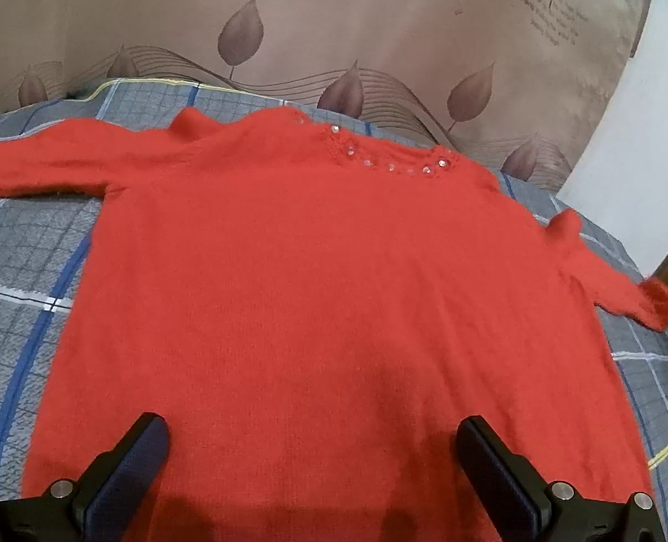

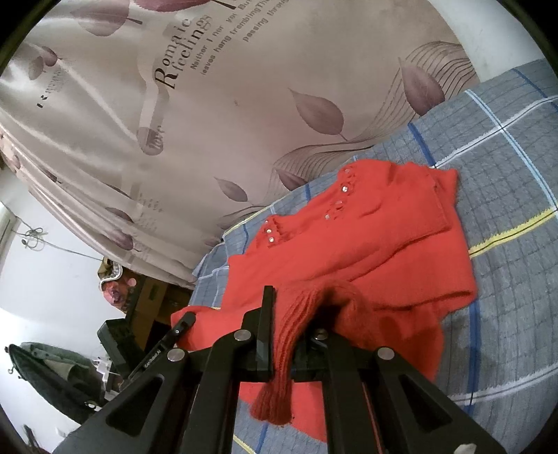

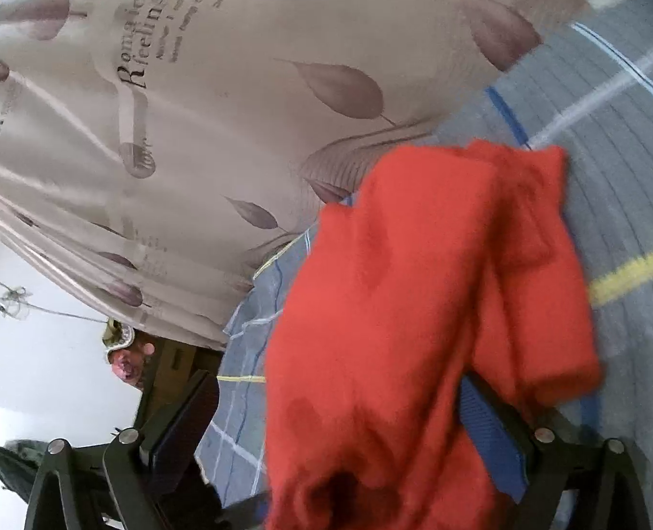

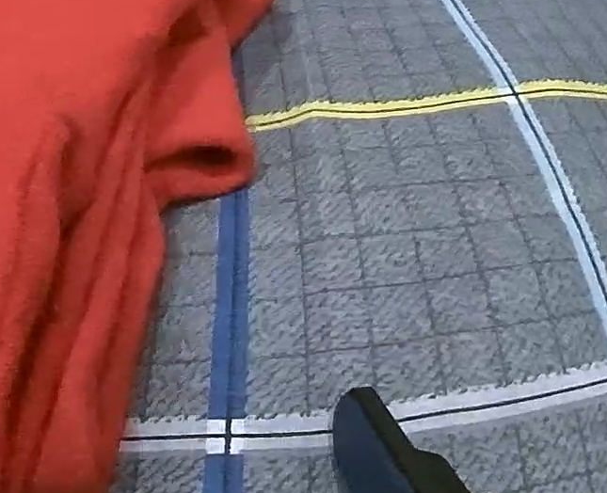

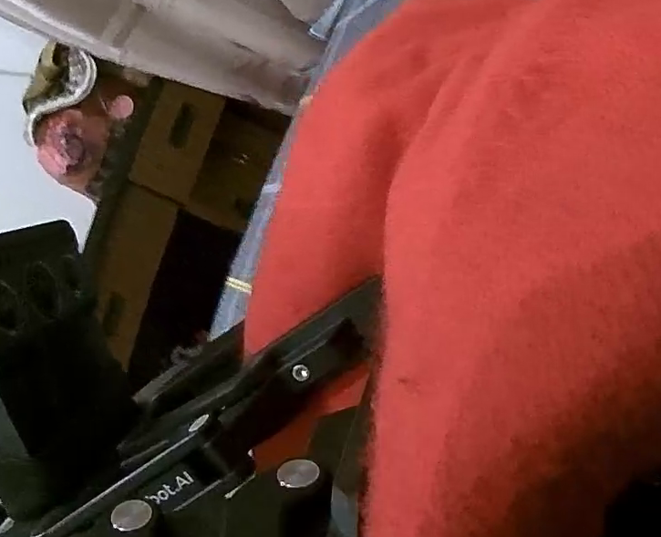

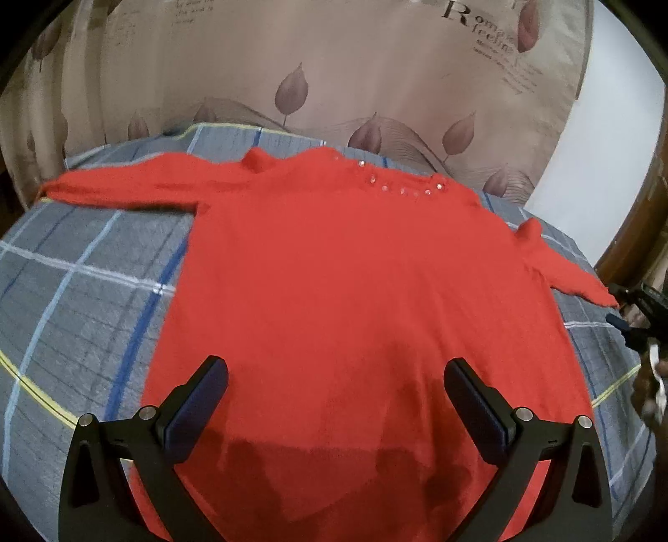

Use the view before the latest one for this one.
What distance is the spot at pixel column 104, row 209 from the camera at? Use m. 1.107 m
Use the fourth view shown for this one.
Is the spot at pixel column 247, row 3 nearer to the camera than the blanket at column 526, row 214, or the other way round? The blanket at column 526, row 214
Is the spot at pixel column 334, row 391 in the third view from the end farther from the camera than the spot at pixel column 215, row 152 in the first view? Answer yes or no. No
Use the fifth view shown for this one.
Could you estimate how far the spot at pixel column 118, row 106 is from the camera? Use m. 1.131 m
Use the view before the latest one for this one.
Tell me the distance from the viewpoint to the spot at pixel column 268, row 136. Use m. 1.173 m
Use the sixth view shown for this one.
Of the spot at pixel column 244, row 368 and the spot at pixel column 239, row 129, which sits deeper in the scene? The spot at pixel column 239, row 129
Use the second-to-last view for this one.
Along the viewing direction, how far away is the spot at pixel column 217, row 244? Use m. 1.203 m
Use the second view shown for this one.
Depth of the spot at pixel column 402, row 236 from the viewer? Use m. 0.159 m
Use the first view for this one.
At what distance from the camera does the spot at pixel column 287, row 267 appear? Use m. 0.176 m
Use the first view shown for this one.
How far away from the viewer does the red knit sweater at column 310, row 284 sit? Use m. 0.171 m
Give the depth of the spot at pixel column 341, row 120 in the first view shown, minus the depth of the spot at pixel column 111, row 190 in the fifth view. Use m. -0.718 m
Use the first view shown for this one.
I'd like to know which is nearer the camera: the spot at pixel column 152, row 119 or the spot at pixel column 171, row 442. The spot at pixel column 171, row 442
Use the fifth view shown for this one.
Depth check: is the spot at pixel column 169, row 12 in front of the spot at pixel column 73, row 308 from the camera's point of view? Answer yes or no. No
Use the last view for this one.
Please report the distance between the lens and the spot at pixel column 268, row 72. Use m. 0.295 m
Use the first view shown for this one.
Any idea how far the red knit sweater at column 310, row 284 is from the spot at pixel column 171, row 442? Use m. 0.101 m
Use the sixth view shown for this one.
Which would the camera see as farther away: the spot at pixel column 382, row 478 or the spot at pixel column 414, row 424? The spot at pixel column 414, row 424
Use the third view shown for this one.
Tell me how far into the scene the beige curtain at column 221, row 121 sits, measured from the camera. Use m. 0.281 m
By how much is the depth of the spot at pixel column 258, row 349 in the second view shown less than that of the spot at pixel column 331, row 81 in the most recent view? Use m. 0.235 m
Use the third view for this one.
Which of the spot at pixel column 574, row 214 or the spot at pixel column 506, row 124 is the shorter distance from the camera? The spot at pixel column 574, row 214
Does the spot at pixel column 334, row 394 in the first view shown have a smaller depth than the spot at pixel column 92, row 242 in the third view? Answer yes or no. Yes
